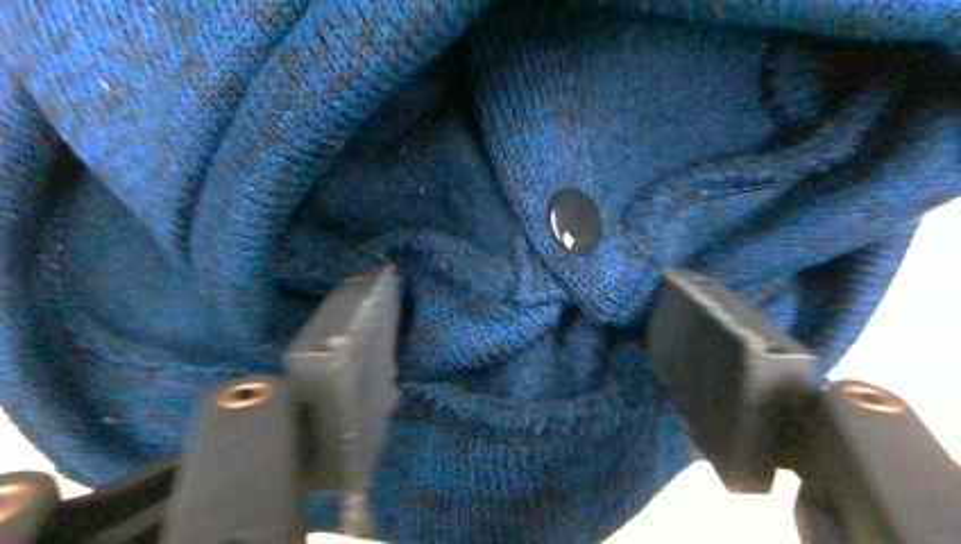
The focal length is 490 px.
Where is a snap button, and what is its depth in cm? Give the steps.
Position in the image: (574, 218)
Opposite edges: (575, 189), (575, 255)
Span in pixels = 255 − 189 = 66 px
Physical span ≈ 1.2 cm
Distance from the camera = focal length × physical span ÷ span in pixels = 490 × 1.2 ÷ 66 = 8.9 cm
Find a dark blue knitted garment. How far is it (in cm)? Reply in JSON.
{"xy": [477, 146], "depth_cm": 9.3}
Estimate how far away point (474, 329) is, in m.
0.09
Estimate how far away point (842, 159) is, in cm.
8.8
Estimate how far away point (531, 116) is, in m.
0.09
